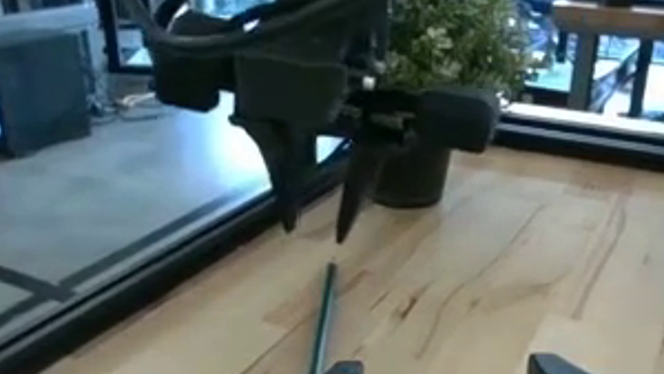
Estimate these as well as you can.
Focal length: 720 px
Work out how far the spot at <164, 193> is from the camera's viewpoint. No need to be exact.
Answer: 3.3 m
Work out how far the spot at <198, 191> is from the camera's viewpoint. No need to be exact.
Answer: 3.3 m
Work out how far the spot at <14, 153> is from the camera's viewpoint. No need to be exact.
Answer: 3.7 m
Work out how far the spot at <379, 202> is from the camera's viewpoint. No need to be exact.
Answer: 0.6 m
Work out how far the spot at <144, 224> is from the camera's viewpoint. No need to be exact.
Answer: 3.0 m
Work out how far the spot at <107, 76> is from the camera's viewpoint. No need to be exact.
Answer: 4.7 m
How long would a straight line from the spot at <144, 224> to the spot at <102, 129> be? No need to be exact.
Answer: 1.4 m
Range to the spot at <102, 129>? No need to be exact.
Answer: 4.2 m
